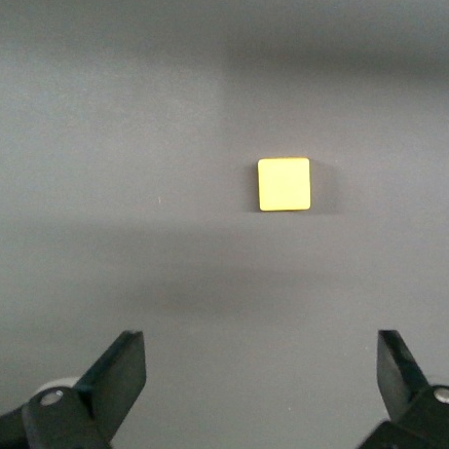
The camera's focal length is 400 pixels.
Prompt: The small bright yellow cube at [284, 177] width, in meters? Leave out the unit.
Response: 0.05

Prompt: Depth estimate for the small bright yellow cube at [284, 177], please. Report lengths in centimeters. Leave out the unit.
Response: 39

